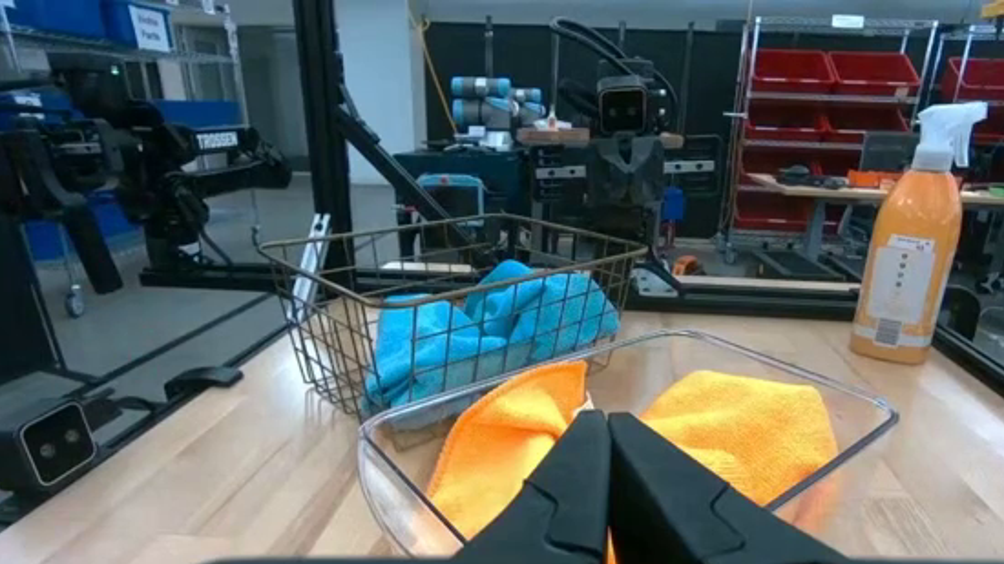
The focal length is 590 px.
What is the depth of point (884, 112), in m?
3.684
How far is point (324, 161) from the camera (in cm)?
71.6
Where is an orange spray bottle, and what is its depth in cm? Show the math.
Position in the image: (919, 219)
Endpoints: (885, 358), (948, 105)
Apparent span = sqrt((948 - 885)^2 + (358 - 105)^2) = 261 px
Real span ≈ 24.6 cm
Distance from the camera = focal length * real span / apparent span = 590 * 24.6 / 261 = 55.6 cm
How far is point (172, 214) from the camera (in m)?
0.774
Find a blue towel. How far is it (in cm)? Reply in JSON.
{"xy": [533, 320], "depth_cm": 50.8}
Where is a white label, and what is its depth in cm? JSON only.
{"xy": [152, 44], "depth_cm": 339.3}
